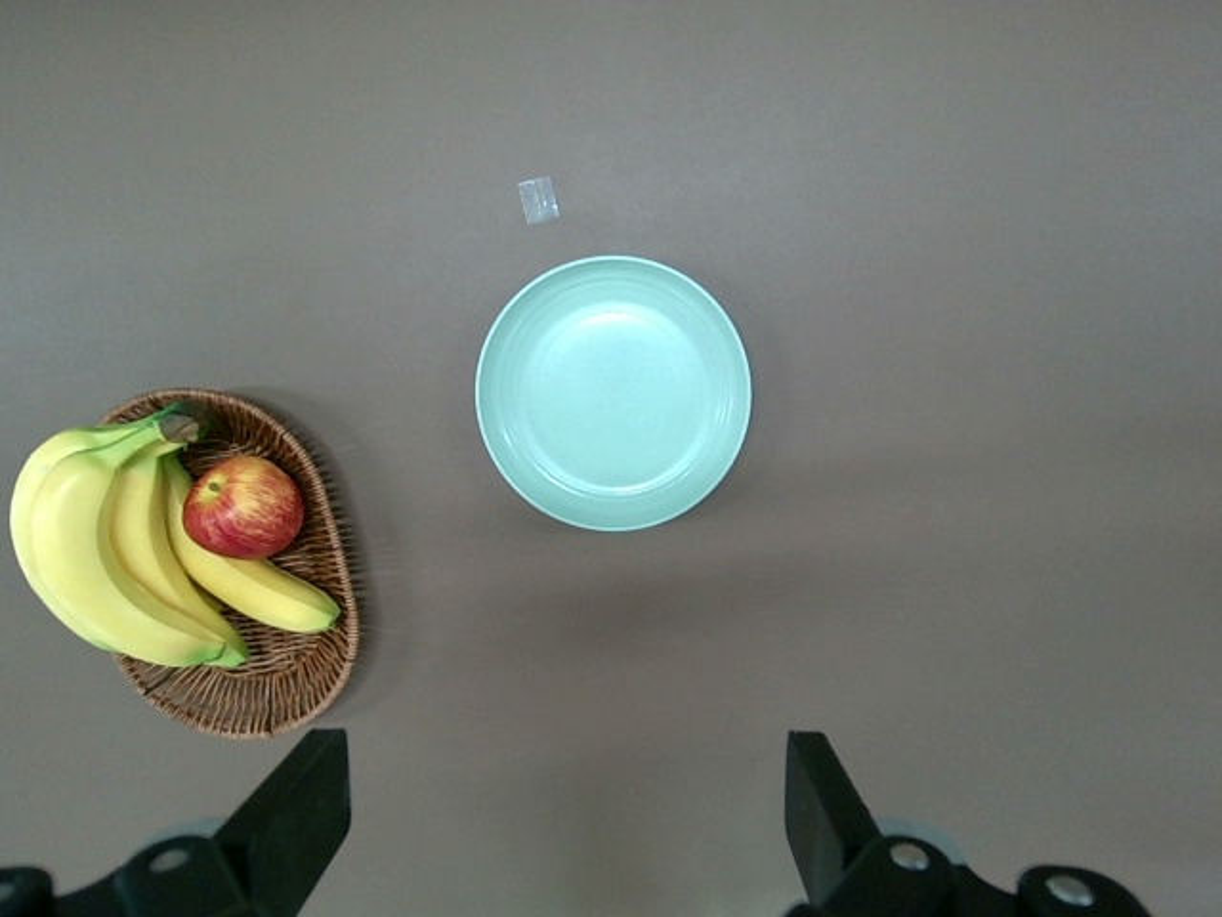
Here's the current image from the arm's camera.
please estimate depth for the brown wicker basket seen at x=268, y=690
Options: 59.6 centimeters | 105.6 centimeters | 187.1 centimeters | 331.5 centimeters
59.6 centimeters
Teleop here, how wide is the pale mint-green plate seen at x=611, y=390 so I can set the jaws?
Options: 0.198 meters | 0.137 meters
0.198 meters
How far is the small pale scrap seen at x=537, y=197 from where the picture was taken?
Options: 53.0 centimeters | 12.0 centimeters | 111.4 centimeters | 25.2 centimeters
53.0 centimeters
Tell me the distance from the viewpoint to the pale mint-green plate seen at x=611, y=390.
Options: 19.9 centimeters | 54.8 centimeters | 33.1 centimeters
54.8 centimeters
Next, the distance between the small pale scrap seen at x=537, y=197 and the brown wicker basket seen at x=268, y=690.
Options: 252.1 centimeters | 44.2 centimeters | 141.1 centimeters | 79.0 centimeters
44.2 centimeters
